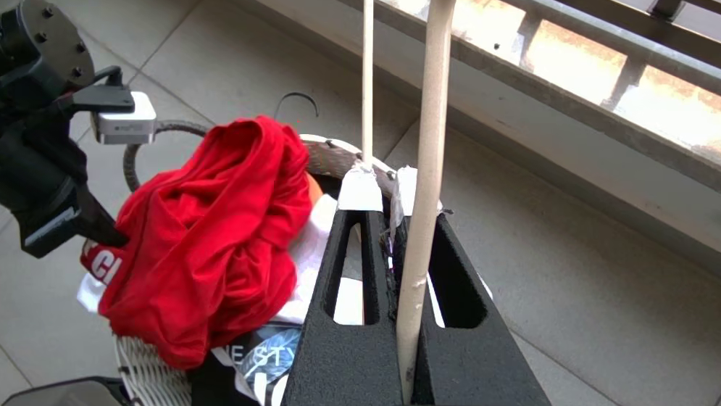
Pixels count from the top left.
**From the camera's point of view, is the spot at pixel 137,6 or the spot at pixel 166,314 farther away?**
The spot at pixel 137,6

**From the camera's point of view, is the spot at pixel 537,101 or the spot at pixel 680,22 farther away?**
The spot at pixel 537,101

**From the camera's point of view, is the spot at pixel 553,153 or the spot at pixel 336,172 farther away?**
The spot at pixel 553,153

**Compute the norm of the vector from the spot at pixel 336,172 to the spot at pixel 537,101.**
26.5 cm

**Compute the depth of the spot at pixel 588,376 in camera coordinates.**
69.6 cm

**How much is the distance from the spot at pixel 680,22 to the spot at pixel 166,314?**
55.2 cm

